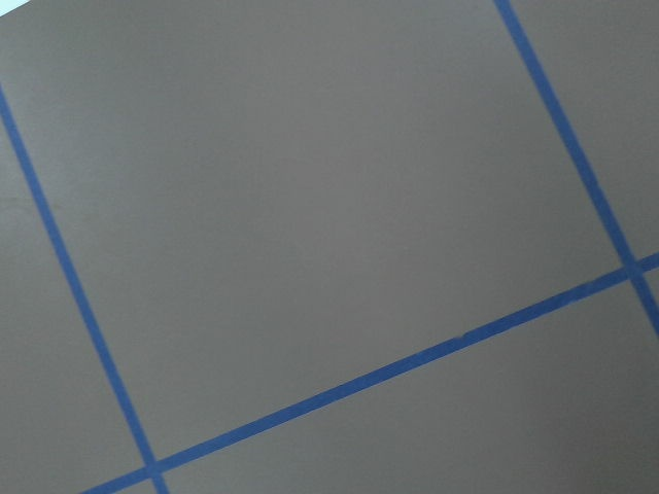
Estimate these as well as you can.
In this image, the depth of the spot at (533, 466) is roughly 353 millimetres.
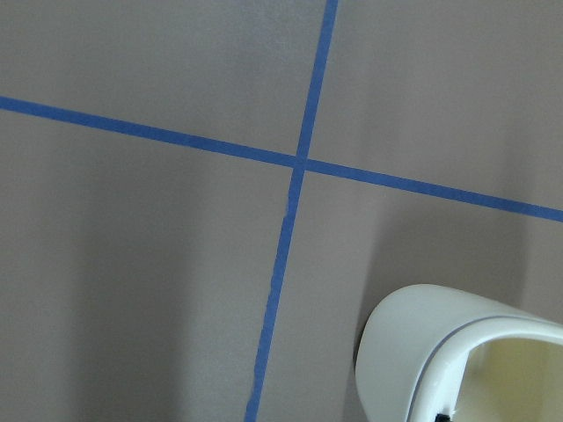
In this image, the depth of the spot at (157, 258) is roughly 333 millimetres.
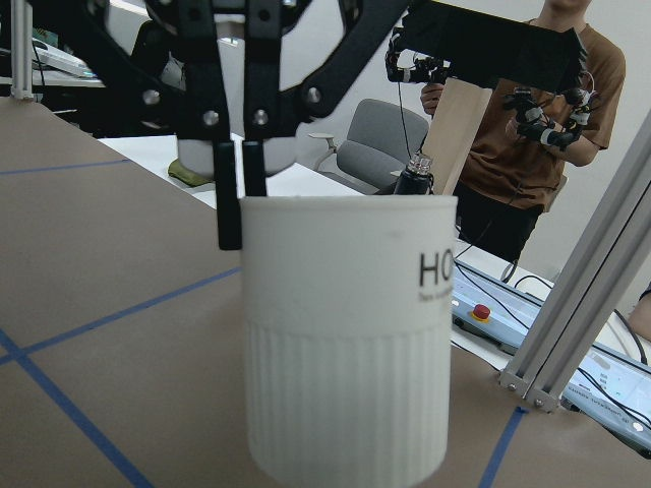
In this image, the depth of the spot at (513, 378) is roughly 563 millimetres.
